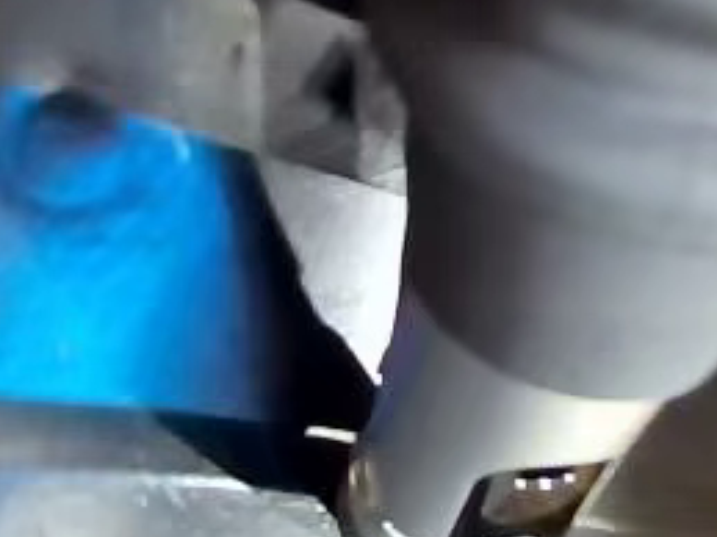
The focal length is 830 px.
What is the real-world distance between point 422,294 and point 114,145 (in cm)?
6.6

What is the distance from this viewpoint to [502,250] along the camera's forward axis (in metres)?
0.074

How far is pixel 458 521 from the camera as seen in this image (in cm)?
9.8

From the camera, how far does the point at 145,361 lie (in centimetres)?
11.6

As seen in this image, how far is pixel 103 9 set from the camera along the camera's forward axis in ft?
0.436

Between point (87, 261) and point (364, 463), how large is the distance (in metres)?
0.049

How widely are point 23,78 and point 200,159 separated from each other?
45 mm

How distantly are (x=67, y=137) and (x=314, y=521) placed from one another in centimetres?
6.9

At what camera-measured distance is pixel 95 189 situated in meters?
0.124

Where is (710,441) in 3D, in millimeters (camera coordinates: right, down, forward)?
(71, 35, 168)

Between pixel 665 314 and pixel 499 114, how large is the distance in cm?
2.2

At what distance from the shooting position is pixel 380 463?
10.0 cm

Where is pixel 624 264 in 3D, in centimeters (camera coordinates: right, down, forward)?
(2.2, 0.0, 6.9)

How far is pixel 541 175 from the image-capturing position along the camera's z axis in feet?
0.222

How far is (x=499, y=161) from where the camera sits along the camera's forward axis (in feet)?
0.228

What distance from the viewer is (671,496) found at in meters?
0.160

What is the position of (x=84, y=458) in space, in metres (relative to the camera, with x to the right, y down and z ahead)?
(-0.037, 0.026, 0.115)
